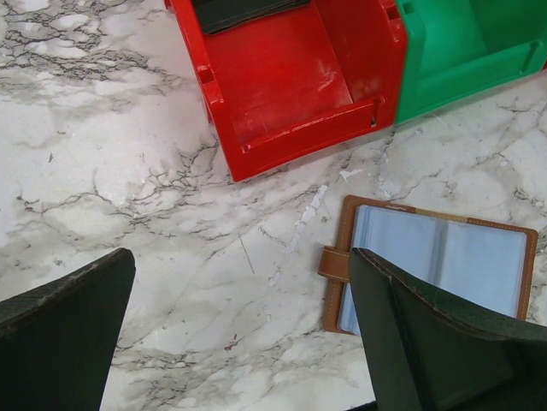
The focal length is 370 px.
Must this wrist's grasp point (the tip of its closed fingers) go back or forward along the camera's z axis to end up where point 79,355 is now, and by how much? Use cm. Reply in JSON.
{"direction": "back", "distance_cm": 4.9}

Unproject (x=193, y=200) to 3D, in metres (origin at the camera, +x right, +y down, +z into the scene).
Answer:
(-0.059, -0.003, 0.271)

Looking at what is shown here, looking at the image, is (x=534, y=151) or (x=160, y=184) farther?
(x=534, y=151)

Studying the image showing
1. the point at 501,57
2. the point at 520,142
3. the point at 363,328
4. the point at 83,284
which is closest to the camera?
the point at 83,284

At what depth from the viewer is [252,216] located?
0.277 m

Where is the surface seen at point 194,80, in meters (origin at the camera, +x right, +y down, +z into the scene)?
(-0.059, -0.092, 0.274)

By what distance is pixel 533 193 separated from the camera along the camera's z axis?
1.008ft

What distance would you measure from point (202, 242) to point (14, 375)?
7.83 inches

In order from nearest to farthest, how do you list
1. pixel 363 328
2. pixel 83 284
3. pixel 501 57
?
pixel 83 284 → pixel 363 328 → pixel 501 57

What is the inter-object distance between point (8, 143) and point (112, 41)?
104 millimetres

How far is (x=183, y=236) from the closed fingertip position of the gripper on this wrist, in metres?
0.133

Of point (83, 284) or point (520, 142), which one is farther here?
point (520, 142)

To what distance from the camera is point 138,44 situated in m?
0.269

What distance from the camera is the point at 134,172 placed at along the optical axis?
26.6 centimetres

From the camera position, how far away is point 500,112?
0.306m

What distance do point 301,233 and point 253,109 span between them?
0.326 ft

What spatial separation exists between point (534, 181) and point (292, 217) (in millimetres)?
203

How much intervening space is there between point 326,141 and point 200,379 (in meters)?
0.194

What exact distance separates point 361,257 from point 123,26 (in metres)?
0.246

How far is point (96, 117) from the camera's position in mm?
264

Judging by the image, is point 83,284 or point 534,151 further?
point 534,151

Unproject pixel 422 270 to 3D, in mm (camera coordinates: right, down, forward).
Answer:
(112, 48, 280)

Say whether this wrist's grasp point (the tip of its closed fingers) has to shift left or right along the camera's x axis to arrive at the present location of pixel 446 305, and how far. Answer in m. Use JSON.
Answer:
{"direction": "right", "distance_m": 0.053}

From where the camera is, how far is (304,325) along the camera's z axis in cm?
28.0

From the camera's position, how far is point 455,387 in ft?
0.239

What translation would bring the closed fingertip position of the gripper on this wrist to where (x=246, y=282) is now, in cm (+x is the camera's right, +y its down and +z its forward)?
(-0.8, 3.6, 12.6)

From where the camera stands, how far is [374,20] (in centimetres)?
21.9
